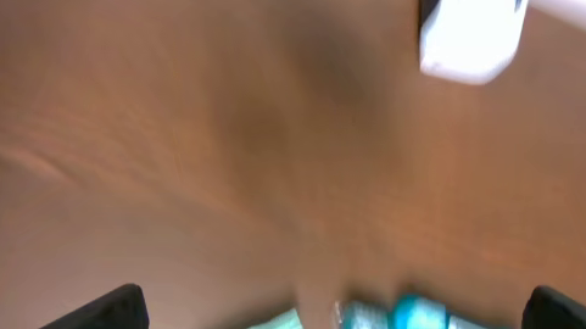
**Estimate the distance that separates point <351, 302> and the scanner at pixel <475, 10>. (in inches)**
Best guess: 11.5 inches.

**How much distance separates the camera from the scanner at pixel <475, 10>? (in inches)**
I'd say 14.1 inches.

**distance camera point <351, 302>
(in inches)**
13.3 inches or so.

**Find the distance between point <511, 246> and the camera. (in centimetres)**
I'd say 38.1 centimetres.

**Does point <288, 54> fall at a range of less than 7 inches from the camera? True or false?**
false

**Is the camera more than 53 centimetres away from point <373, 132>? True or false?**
false

